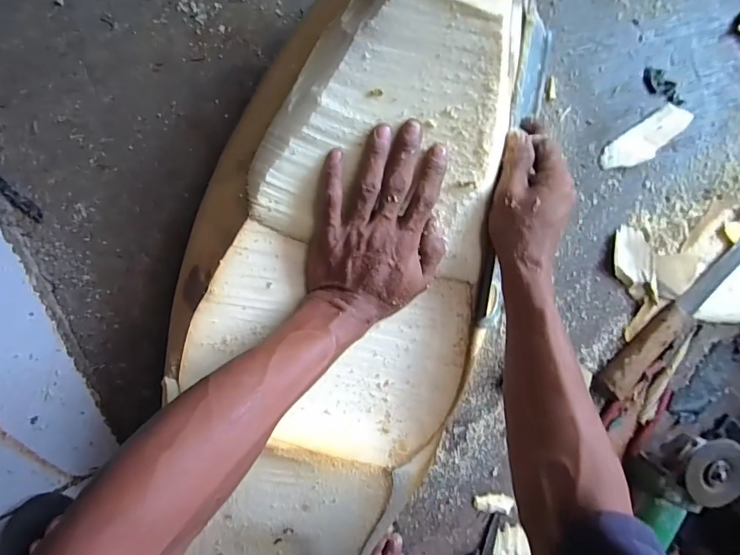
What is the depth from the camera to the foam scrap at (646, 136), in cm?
56.1
